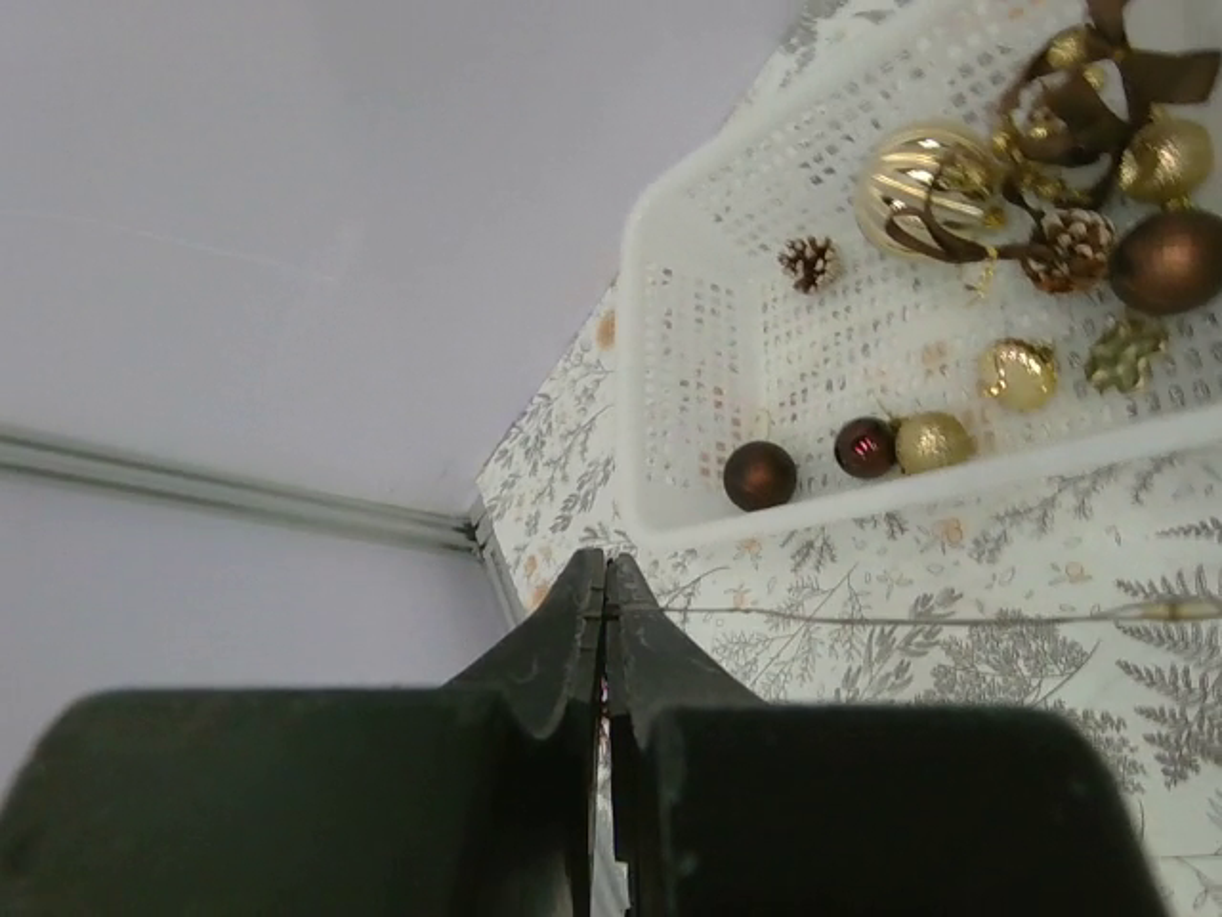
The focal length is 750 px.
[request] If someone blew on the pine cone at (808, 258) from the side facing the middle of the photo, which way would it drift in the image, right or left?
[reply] right
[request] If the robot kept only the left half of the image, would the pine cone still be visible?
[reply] no
